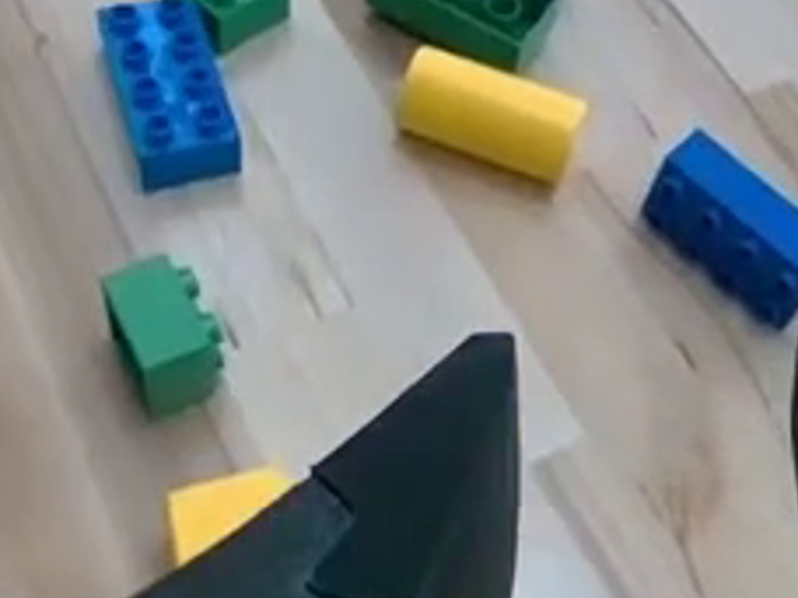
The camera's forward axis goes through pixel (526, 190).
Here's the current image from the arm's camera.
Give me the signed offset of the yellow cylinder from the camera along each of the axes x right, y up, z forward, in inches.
(-0.7, 1.1, 14.9)
